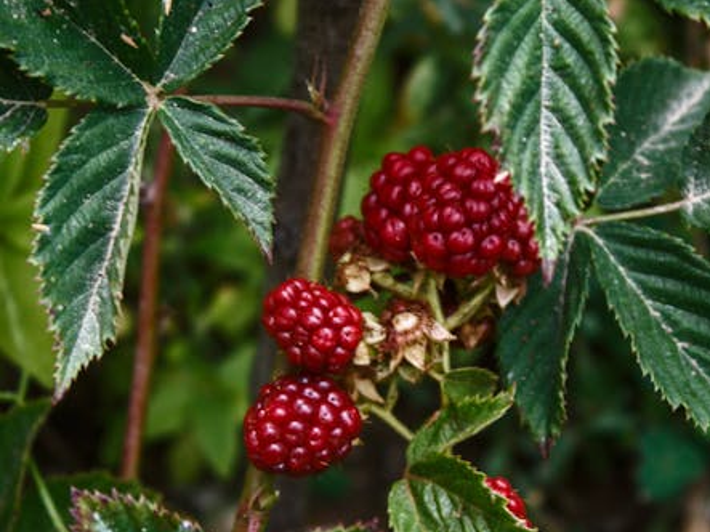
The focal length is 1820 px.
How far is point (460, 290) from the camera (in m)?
0.298
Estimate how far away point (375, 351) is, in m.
0.284
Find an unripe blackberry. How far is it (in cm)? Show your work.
Position in the image: (471, 218)
Opposite edges: (431, 165), (513, 274)
Apparent span = sqrt((513 - 431)^2 + (274 - 165)^2) = 136 px
Real span: about 2.1 cm
Depth = focal length * real span / apparent span = 1820 * 2.1 / 136 = 28.1 cm
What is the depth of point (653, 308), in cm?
29.7
